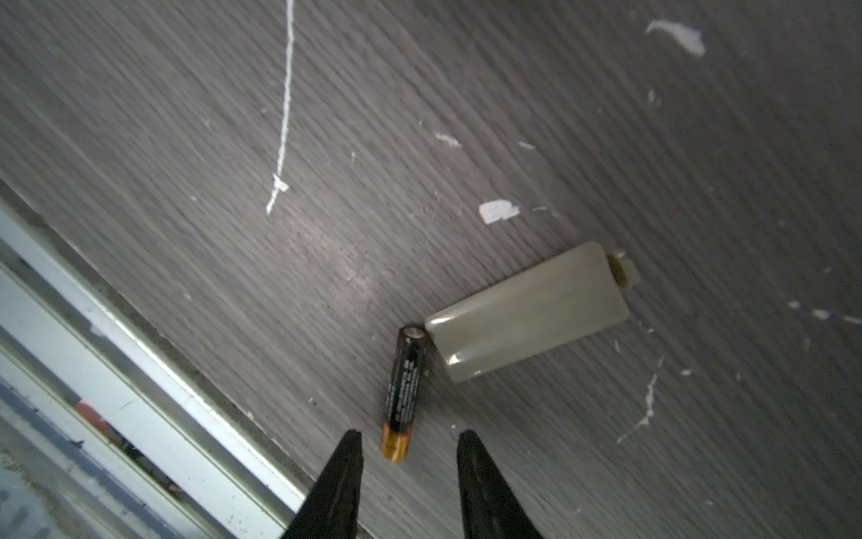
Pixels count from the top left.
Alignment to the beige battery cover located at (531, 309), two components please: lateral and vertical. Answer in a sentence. That's 0.04 m right and 0.04 m up.
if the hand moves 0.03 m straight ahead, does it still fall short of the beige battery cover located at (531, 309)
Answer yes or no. No.
